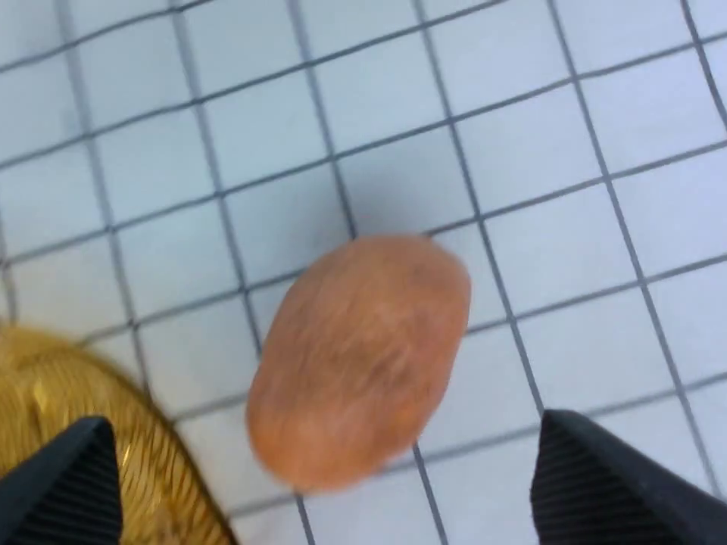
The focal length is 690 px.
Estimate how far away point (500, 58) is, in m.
0.260
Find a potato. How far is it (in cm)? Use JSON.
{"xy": [357, 360], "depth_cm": 19.5}
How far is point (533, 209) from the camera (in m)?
0.252
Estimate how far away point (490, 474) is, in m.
0.244
